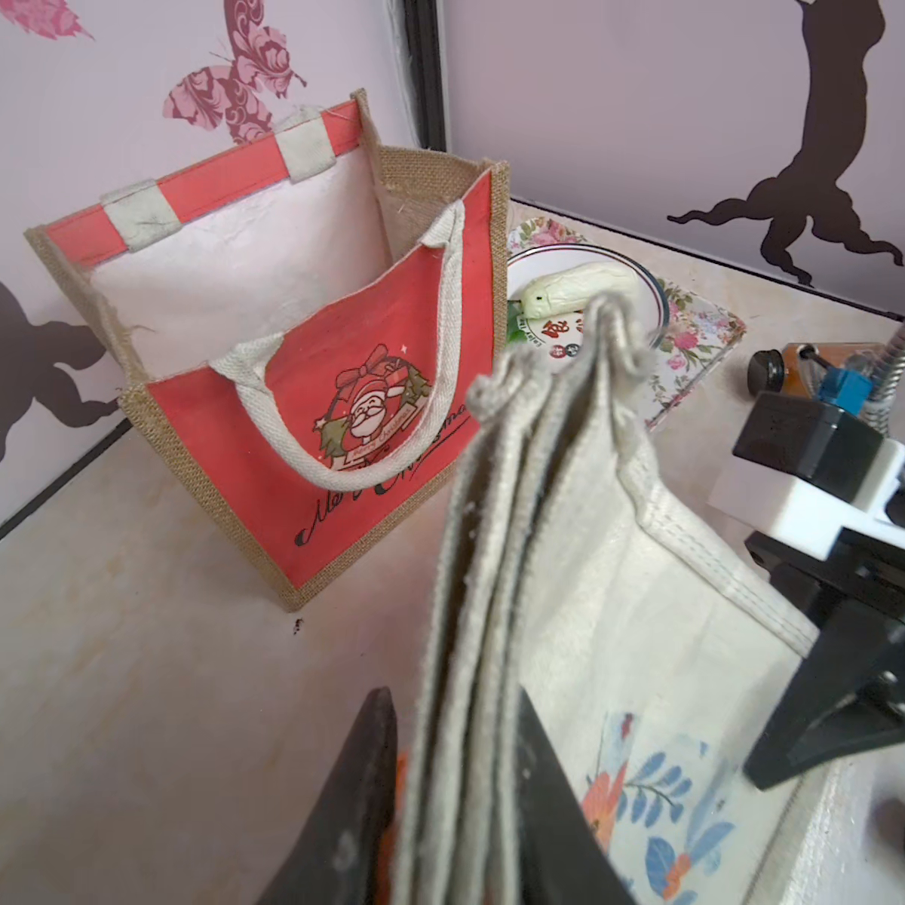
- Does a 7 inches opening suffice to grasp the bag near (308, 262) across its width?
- No
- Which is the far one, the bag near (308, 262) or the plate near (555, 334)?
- The plate
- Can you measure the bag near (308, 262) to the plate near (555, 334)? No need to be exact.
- 27 centimeters
